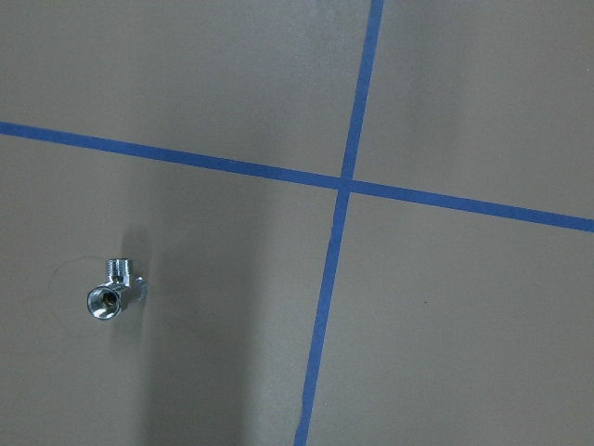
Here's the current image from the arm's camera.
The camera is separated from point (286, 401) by 0.358 m.
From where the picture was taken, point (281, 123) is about 0.350 m away.
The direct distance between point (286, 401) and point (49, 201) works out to 0.259 m.
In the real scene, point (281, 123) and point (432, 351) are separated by 0.226 m, point to point.
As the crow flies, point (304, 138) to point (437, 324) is 0.188 m.
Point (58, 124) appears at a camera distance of 0.354 m.
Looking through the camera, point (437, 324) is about 0.353 m away.
